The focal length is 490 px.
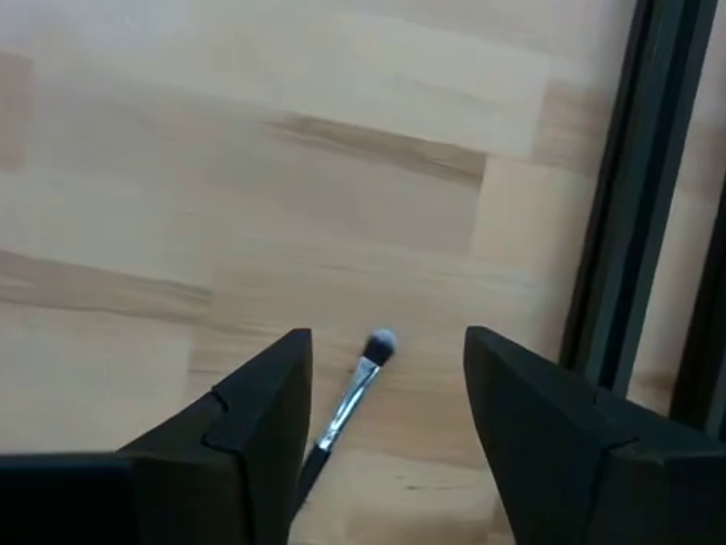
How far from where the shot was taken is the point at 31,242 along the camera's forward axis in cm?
19.3

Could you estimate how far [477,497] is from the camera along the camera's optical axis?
0.222 metres

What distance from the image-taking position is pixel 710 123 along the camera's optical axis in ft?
0.685

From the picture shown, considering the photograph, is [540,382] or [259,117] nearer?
[540,382]

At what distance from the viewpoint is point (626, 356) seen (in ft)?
0.657

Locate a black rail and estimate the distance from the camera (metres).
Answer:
[636, 227], 0.194 metres

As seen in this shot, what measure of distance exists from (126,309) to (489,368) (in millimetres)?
160

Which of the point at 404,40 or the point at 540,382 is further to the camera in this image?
the point at 404,40

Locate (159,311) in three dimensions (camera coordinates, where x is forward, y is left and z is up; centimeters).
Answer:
(20.0, 8.3, -1.6)

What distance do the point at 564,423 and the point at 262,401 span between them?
43 millimetres

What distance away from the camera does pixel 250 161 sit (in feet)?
0.646

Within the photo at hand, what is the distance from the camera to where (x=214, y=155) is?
19.5cm

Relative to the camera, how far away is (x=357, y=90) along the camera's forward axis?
0.198 metres

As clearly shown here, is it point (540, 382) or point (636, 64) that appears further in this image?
point (636, 64)

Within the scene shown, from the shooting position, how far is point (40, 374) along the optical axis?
7.81 inches

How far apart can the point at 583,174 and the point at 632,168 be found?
21mm

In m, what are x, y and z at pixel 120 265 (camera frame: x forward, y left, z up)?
(0.197, 0.098, 0.003)

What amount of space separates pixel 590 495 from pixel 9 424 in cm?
22.4
